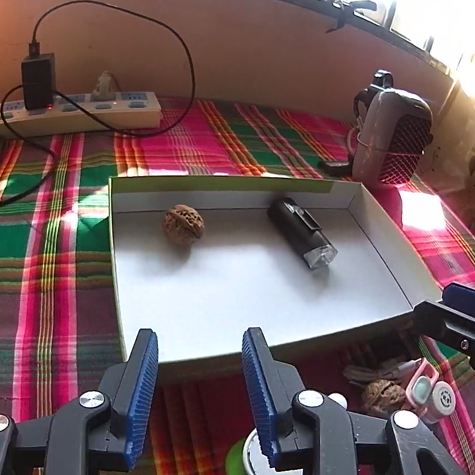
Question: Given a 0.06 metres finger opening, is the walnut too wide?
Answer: no

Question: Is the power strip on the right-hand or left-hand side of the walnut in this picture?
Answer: left

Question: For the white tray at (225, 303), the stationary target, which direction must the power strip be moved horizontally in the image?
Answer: right

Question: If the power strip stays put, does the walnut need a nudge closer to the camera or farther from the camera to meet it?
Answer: farther

